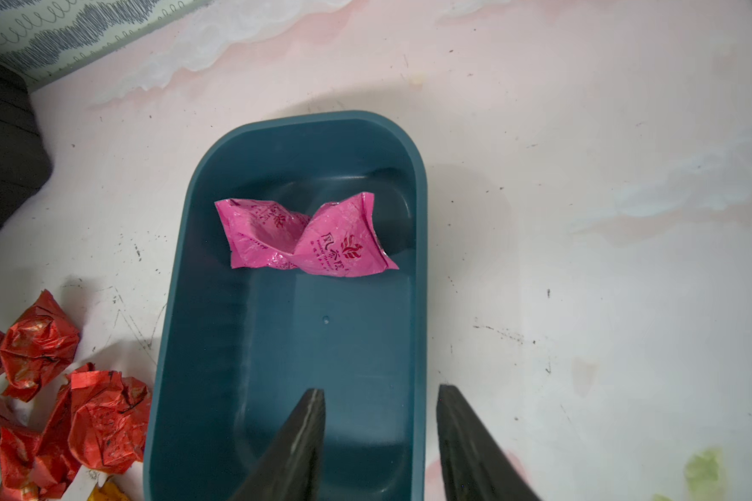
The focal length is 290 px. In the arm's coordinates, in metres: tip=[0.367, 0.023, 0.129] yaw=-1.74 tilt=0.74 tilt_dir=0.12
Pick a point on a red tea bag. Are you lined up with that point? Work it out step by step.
Red tea bag: pixel (38, 347)
Where the gripper would land if lowered straight down: (420, 357)
Error right in the picture ≈ -0.353 m
Error up in the picture ≈ -0.004 m
Picture right, in the arm's axes = (cos(yaw), sin(yaw)) = (cos(-1.74), sin(-1.74)) = (-0.168, -0.986)
Picture up, in the arm's axes = (-sin(yaw), cos(yaw)) = (0.986, -0.168)
Move = error right * picture right + error up * picture up = -0.353 * (-0.168, -0.986) + (-0.004) * (0.986, -0.168) = (0.055, 0.349) m
Target = tip + move = (0.367, 0.023) + (0.055, 0.349) = (0.422, 0.372) m
Length of the move = sqrt(0.055^2 + 0.349^2) = 0.353 m
Lined up (within 0.02 m)? 0.353 >= 0.02, so no
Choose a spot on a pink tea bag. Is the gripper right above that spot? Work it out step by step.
Pink tea bag: pixel (263, 229)
Where the gripper would land if lowered straight down: (420, 357)
Error right in the picture ≈ -0.106 m
Error up in the picture ≈ 0.082 m
Picture right, in the arm's axes = (cos(yaw), sin(yaw)) = (cos(-1.74), sin(-1.74)) = (-0.168, -0.986)
Picture up, in the arm's axes = (-sin(yaw), cos(yaw)) = (0.986, -0.168)
Move = error right * picture right + error up * picture up = -0.106 * (-0.168, -0.986) + 0.082 * (0.986, -0.168) = (0.099, 0.091) m
Target = tip + move = (0.367, 0.023) + (0.099, 0.091) = (0.466, 0.114) m
Length of the move = sqrt(0.099^2 + 0.091^2) = 0.134 m
Lined up (within 0.02 m)? 0.134 >= 0.02, so no
